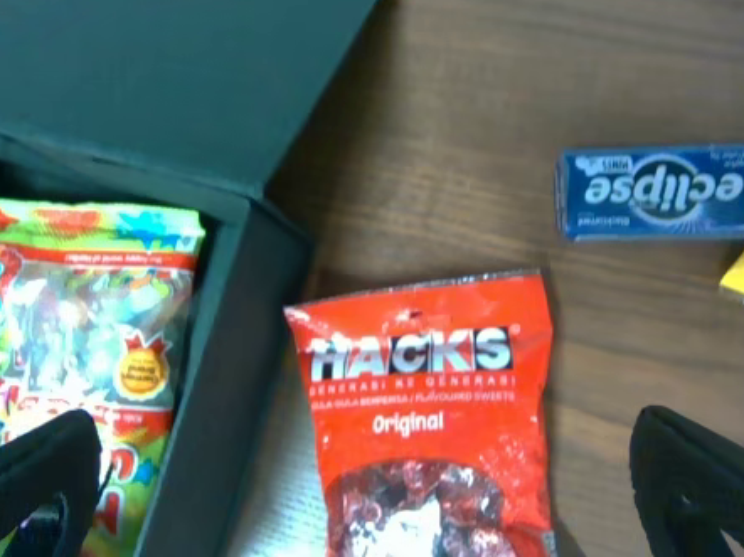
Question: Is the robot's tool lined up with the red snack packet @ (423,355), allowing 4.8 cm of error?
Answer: No

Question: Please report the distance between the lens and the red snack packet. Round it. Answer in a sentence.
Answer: In camera coordinates, the red snack packet has a depth of 23 cm.

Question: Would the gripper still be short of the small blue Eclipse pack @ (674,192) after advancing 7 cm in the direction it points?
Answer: Yes

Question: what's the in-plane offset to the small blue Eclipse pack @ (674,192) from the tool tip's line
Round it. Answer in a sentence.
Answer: In the plane at right angles to the fingers, the tool must move to align with the small blue Eclipse pack @ (674,192) by 13 cm right and 0 cm up.

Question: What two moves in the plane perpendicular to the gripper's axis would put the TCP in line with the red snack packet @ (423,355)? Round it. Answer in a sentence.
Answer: To line the gripper up with the red snack packet @ (423,355) in its own frame, it should move 3 cm right and 7 cm down.

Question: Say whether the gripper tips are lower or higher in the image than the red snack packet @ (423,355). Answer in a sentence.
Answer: In the image, the gripper tips appear lower than the red snack packet @ (423,355).

